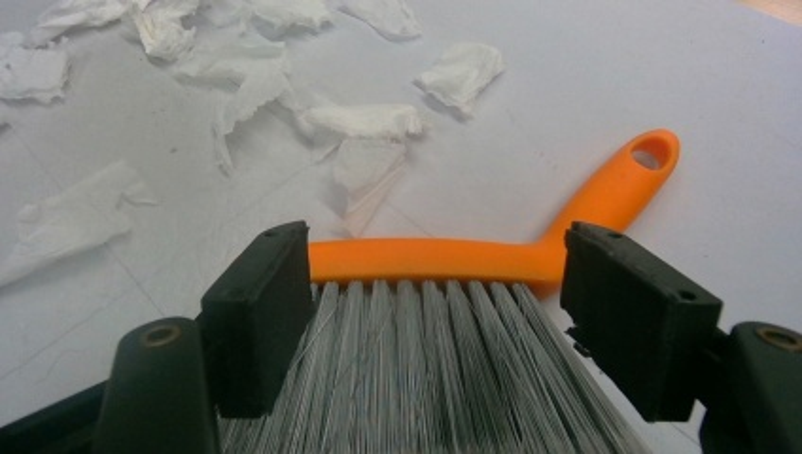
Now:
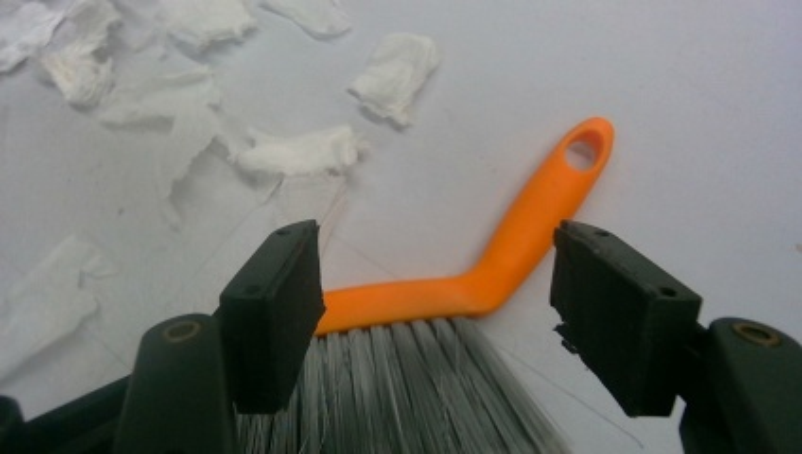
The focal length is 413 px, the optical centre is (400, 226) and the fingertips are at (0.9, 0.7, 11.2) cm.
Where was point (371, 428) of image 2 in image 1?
[414, 386]
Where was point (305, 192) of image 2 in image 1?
[366, 151]
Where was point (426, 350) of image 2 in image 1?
[483, 318]
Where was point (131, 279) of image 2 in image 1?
[169, 211]
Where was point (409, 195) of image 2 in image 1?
[467, 177]
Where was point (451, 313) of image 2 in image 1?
[512, 281]
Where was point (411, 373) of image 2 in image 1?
[464, 339]
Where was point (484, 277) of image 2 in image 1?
[548, 251]
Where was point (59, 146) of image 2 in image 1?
[129, 89]
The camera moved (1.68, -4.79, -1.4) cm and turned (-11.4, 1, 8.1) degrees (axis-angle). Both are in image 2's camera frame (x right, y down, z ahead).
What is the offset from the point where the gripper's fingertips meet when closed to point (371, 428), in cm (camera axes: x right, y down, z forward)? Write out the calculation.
Same point in image 1: (414, 386)
Lens distortion: small
Without the rotation = (414, 386) rotated by (11.4, -1, -8.1) degrees = (422, 295)
Shift in y = 295 - 428 = -133 px
Pixels from centre = 295 - 226 = 69 px
Depth = (focal length × move down - pixels from centre × move ahead) / shift = (413 × (-4.79) - 69 × (-1.4)) / (-133) = (-1978.27 - (-96.6)) / (-133) = -1881.67 / (-133) = 14.1 cm
Right of the camera = (x - centre x) × depth / focal length = (371 - 400) × 14.1 / 413 = -1.0 cm
Down from the camera = (y - centre y) × depth / focal length = (428 - 226) × 14.1 / 413 = 6.9 cm
Offset = (right, down, depth) - fingertips = (-1.0, 6.9, 14.1) - (0.9, 0.7, 11.2) = (-1.9, 6.2, 2.9) cm
Between the fingers? no
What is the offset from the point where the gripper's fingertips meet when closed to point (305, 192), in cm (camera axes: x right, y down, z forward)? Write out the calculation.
Same point in image 1: (366, 151)
Lens distortion: small
Without the rotation = (366, 151) rotated by (11.4, -1, -8.1) degrees = (340, 68)
Shift in y = 68 - 192 = -124 px
Pixels from centre = 68 - 226 = -158 px
Depth = (focal length × move down - pixels from centre × move ahead) / shift = (413 × (-4.79) - (-158) × (-1.4)) / (-124) = (-1978.27 - 221.2) / (-124) = -2199.47 / (-124) = 17.7 cm
Right of the camera = (x - centre x) × depth / focal length = (305 - 400) × 17.7 / 413 = -4.1 cm
Down from the camera = (y - centre y) × depth / focal length = (192 - 226) × 17.7 / 413 = -1.5 cm
Offset = (right, down, depth) - fingertips = (-4.1, -1.5, 17.7) - (0.9, 0.7, 11.2) = (-5.0, -2.2, 6.5) cm
Between the fingers? no
